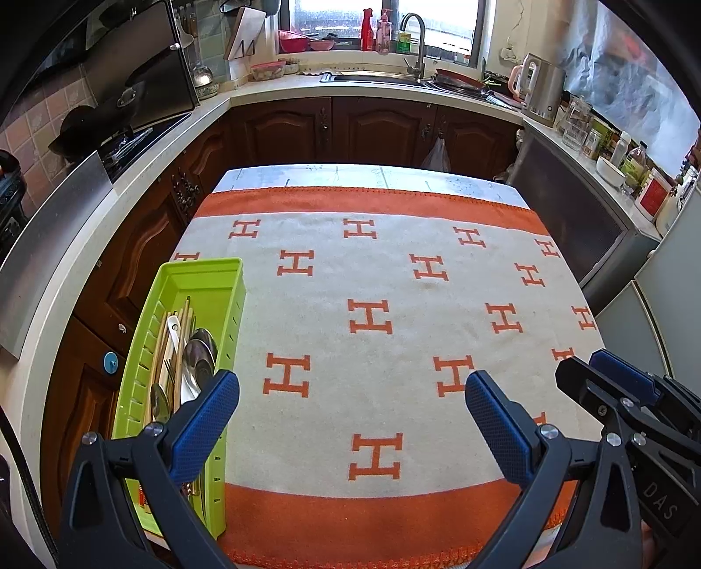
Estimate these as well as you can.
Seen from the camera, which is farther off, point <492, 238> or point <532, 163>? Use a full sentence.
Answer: Of point <492, 238> and point <532, 163>, the more remote from the camera is point <532, 163>.
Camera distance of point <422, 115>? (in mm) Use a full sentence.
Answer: The camera is separated from point <422, 115> by 761 mm.
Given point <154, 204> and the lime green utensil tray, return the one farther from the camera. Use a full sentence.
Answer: Depth comparison of point <154, 204> and the lime green utensil tray: the farther is point <154, 204>.
